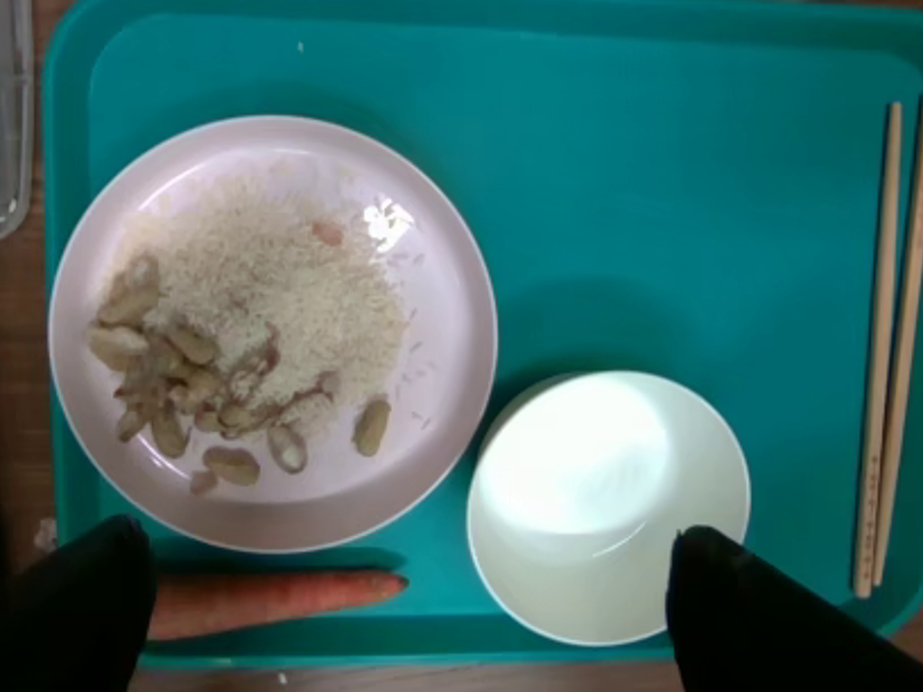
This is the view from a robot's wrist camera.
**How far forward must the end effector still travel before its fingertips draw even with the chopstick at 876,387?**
22.4cm

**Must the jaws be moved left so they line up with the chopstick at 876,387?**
no

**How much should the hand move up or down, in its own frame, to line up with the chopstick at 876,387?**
12.1cm down

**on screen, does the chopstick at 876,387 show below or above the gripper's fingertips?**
above

